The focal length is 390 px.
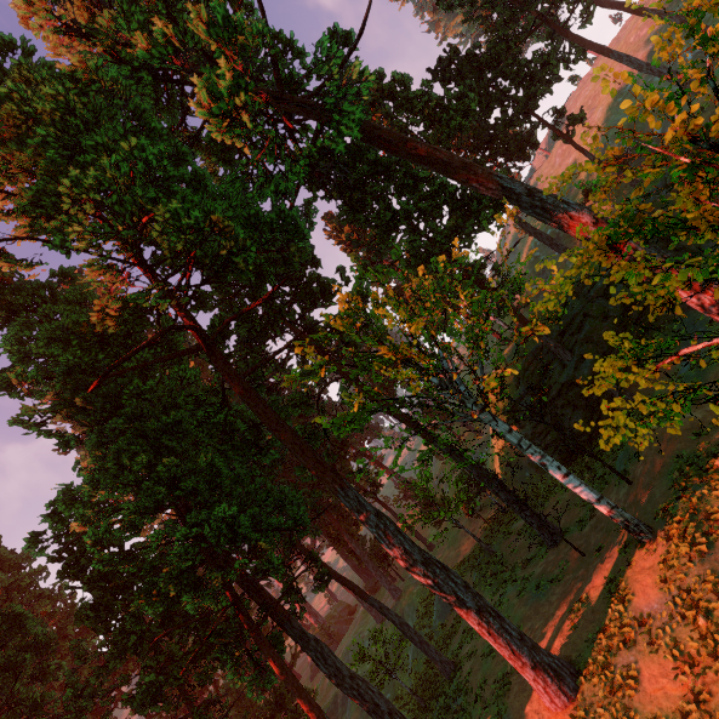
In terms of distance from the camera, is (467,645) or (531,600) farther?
(467,645)

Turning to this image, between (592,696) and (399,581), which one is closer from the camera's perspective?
(592,696)

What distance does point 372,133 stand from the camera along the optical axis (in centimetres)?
1938

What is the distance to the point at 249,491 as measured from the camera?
17929 millimetres

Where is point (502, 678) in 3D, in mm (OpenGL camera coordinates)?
(6270, -13909, -16781)

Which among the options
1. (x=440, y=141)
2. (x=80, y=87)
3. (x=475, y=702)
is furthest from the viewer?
(x=440, y=141)

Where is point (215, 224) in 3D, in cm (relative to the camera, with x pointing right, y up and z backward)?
(-613, 576, -1675)

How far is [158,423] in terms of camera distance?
17.5m

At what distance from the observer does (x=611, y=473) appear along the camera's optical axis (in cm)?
2168

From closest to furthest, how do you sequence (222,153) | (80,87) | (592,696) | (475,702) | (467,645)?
(592,696)
(475,702)
(80,87)
(467,645)
(222,153)

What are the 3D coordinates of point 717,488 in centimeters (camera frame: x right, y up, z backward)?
(1296, -464, -1365)

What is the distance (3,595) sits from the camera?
37.9 m

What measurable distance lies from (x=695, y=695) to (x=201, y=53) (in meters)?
33.7

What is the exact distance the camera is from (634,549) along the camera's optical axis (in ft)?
49.9

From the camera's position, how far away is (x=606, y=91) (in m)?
5.25

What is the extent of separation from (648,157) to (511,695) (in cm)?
1961

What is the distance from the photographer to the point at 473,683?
1854cm

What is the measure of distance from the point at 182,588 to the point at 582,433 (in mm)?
25899

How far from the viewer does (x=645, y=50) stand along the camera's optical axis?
48809 mm

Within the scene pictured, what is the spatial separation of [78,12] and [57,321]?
2084cm

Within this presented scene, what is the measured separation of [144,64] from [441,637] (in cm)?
3973

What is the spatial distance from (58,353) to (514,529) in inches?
1166

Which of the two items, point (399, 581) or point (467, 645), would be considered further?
point (399, 581)
